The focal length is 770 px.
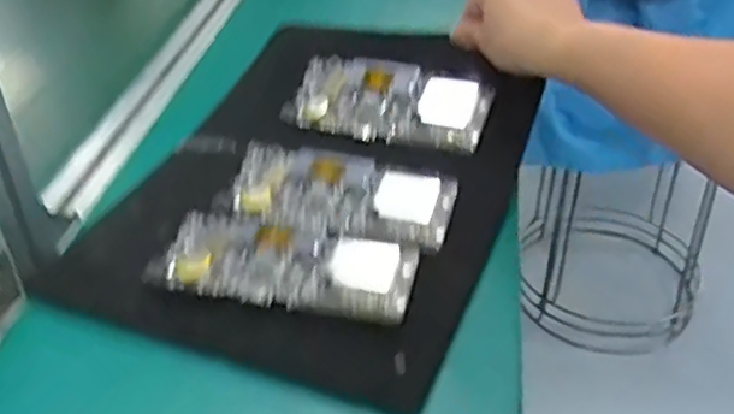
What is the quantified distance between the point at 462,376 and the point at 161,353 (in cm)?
16.4

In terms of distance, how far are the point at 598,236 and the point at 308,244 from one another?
111.0 cm

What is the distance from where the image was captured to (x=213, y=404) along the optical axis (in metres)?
0.395

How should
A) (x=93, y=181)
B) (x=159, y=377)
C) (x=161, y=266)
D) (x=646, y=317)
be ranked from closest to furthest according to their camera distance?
(x=159, y=377), (x=161, y=266), (x=93, y=181), (x=646, y=317)

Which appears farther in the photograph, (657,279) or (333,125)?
(657,279)

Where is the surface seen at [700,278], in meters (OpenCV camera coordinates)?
(0.621, 0.133, 1.434)

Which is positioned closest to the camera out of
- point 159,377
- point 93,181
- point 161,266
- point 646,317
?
point 159,377

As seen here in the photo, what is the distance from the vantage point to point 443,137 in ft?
1.801

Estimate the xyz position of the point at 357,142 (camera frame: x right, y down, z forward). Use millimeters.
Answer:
(-7, -47, 563)

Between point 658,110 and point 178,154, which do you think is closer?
point 658,110

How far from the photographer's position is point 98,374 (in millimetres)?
409

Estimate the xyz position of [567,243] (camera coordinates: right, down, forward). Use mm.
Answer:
(355, 65, 1367)

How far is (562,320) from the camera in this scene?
4.430 feet

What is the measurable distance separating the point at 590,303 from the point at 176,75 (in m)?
0.915

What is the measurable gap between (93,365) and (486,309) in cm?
22.1

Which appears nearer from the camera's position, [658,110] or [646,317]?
[658,110]

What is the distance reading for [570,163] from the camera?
110.8cm

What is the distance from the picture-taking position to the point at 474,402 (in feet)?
1.329

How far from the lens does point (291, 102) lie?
591 millimetres

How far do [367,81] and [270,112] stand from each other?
3.09 inches

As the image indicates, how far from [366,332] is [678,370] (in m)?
1.205

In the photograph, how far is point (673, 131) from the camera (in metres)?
0.439

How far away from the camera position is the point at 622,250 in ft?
4.872
